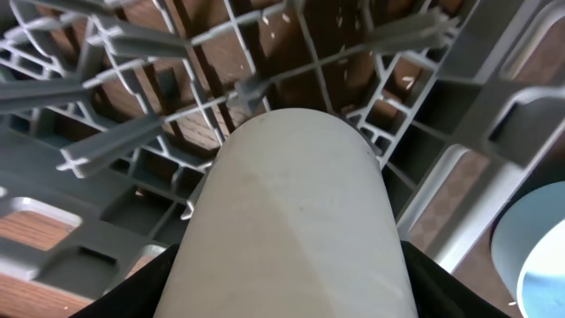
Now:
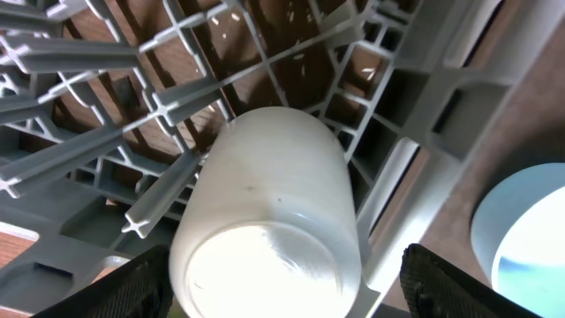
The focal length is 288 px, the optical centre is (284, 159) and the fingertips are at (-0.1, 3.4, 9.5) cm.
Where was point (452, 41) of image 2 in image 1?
[509, 55]
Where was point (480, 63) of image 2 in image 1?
[544, 78]
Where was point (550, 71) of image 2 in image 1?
out of view
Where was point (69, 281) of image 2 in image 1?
[112, 267]
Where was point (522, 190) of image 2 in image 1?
[550, 203]
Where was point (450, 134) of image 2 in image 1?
[506, 143]
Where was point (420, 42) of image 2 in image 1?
[468, 56]
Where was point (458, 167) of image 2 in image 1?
[520, 173]
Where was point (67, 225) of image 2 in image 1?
[106, 211]
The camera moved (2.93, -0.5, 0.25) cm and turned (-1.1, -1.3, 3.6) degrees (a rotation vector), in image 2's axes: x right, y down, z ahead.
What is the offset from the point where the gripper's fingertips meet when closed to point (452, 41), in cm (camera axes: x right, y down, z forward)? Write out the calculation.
Same point in image 1: (509, 55)
Lens distortion: small
Corrected for the turn = (509, 55) rotated by (1.1, 1.3, -3.6) degrees = (514, 32)
Shift in x = 514 - 452 = 62 px
Pixels from centre = 514 - 284 = 230 px
Depth = (focal length · move right - pixels from centre · move ahead) / shift = (288 · 2.93 - 230 · 0.25) / 62 = (843.84 - 57.5) / 62 = 786.34 / 62 = 12.7 cm
Right of the camera = (x - centre x) · depth / focal length = (452 - 284) · 12.7 / 288 = 7.4 cm
Down from the camera = (y - centre y) · depth / focal length = (41 - 159) · 12.7 / 288 = -5.2 cm
From the fingertips = (right, down, depth) - fingertips = (7.4, -5.2, 12.7) - (-0.1, 3.4, 9.5) = (7.5, -8.6, 3.2) cm
Between the fingers? no
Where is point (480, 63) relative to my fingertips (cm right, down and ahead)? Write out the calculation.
Same point in image 1: (544, 78)
Lens distortion: small
Corrected for the turn = (544, 78) rotated by (1.1, 1.3, -3.6) degrees = (552, 53)
Shift in x = 552 - 480 = 72 px
Pixels from centre = 552 - 284 = 268 px
Depth = (focal length · move right - pixels from centre · move ahead) / shift = (288 · 2.93 - 268 · 0.25) / 72 = (843.84 - 67) / 72 = 776.84 / 72 = 10.8 cm
Right of the camera ≈ 7.5 cm
Down from the camera ≈ -3.7 cm
From the fingertips = (right, down, depth) - fingertips = (7.5, -3.7, 10.8) - (-0.1, 3.4, 9.5) = (7.6, -7.1, 1.3) cm
Between the fingers? no
